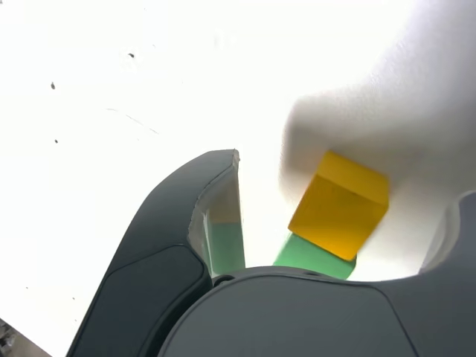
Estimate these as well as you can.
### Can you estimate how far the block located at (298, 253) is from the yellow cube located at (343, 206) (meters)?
Roughly 0.045 meters

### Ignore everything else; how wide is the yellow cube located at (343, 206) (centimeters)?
Roughly 3.9 centimeters

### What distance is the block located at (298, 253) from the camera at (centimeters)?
Roughly 18.0 centimeters

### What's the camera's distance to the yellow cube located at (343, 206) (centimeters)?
Roughly 15.3 centimeters

